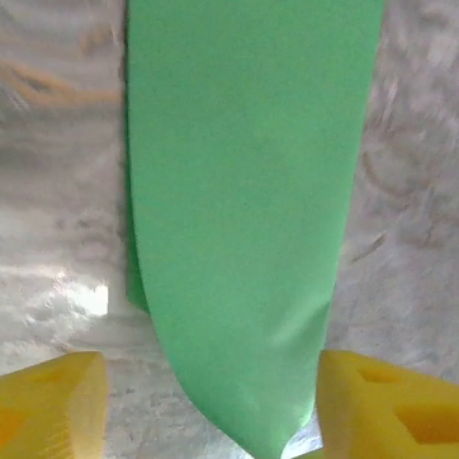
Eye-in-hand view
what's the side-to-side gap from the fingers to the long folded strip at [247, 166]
1.2 cm to the right

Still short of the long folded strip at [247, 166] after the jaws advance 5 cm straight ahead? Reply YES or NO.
YES

